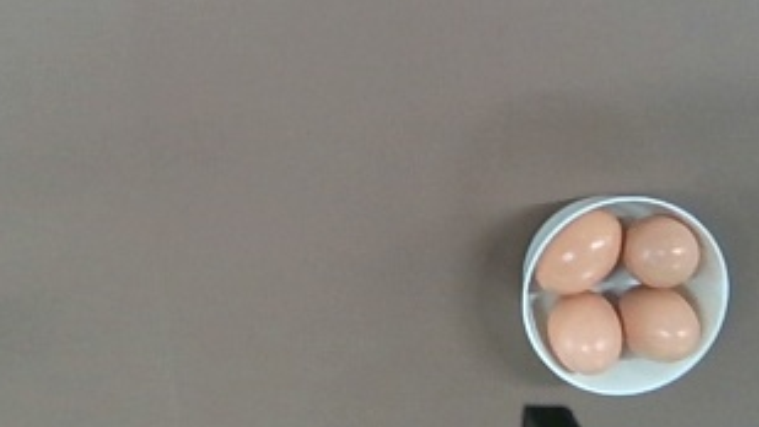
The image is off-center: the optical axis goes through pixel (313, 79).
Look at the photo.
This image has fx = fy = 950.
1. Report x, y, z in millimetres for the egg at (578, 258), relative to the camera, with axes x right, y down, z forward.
150, 101, 535
